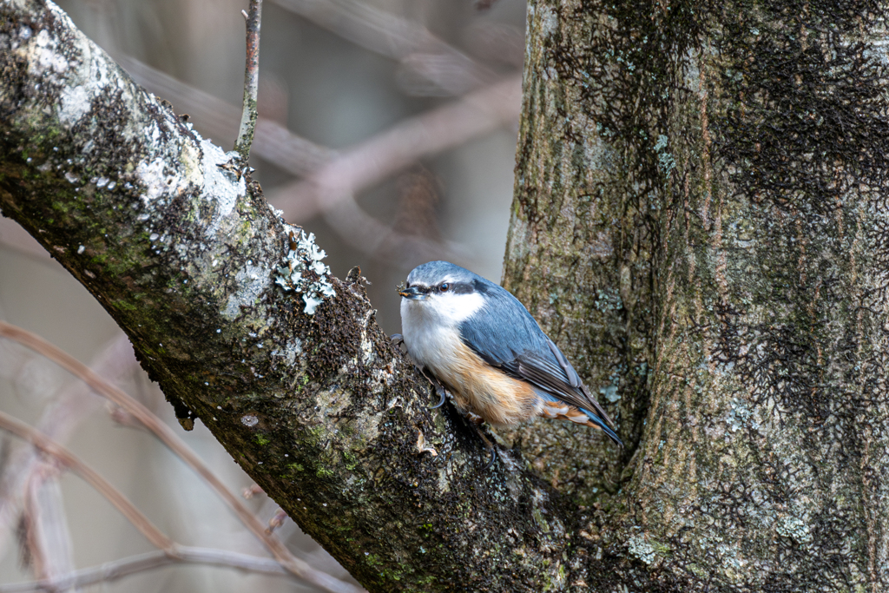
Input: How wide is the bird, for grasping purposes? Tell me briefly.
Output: The bird: about 0.056 meters.
